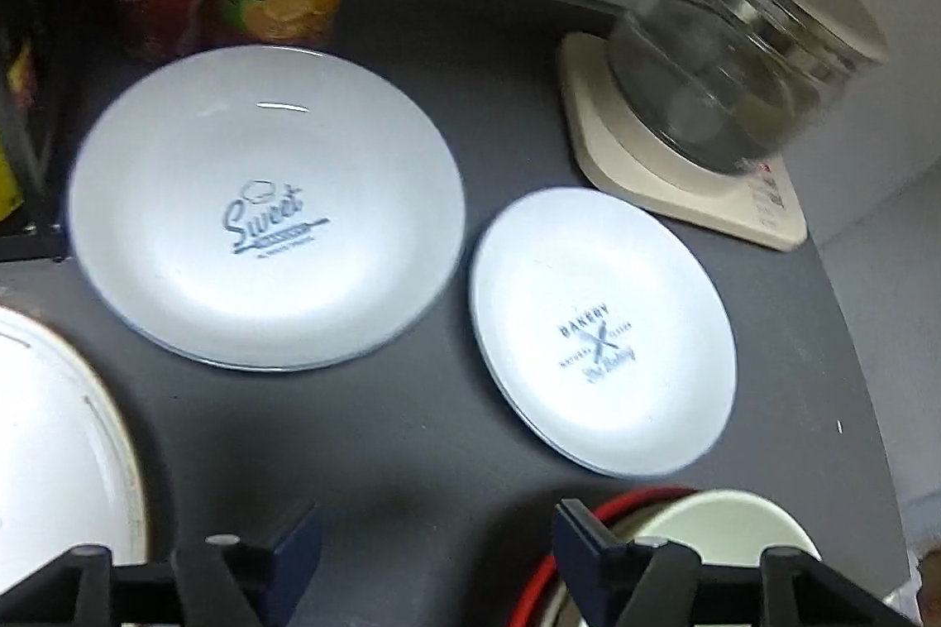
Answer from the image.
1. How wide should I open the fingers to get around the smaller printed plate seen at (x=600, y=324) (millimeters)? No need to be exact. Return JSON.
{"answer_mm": 177}
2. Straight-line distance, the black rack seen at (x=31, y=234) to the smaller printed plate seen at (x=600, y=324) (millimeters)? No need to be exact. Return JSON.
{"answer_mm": 320}
